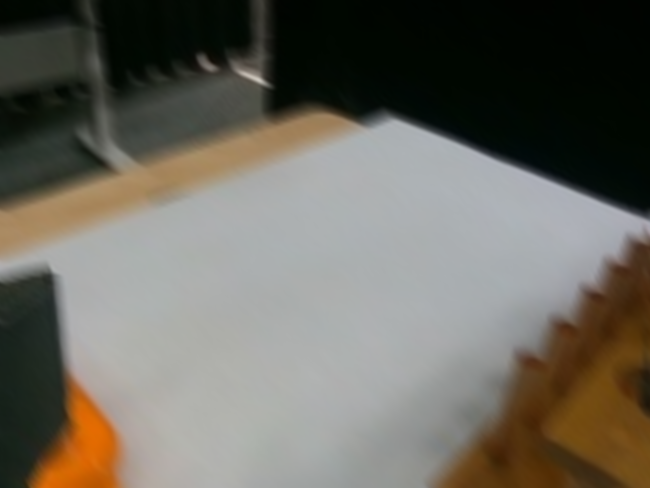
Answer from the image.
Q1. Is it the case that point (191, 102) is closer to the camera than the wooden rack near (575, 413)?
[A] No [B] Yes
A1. A

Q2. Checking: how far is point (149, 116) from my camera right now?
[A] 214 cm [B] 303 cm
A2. A

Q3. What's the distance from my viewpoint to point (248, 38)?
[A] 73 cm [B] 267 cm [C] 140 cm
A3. B

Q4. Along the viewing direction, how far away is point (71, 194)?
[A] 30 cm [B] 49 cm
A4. B

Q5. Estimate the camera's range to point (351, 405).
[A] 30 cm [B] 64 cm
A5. A

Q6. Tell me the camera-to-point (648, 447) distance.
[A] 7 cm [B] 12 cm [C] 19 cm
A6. C

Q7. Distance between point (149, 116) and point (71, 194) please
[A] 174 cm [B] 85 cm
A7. A

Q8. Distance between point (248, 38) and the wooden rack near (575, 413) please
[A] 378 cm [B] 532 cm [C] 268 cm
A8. C

